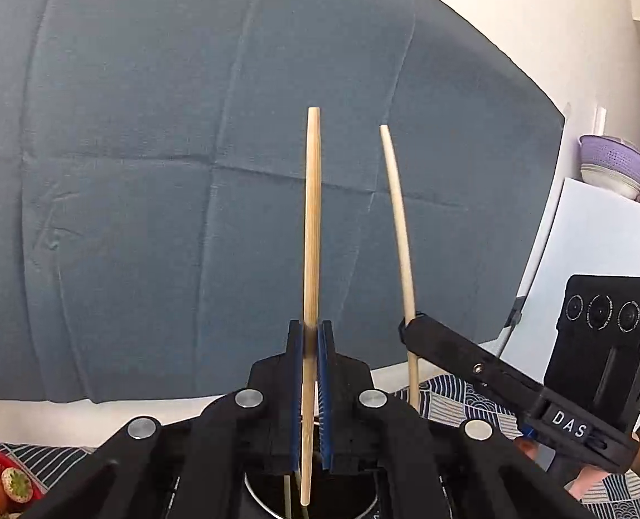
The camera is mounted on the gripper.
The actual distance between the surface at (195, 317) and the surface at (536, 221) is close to 31.0 in.
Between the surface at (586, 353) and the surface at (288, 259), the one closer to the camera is the surface at (586, 353).
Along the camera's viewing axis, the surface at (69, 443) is 11.0 in out.
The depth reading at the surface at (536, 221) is 28.9 in.
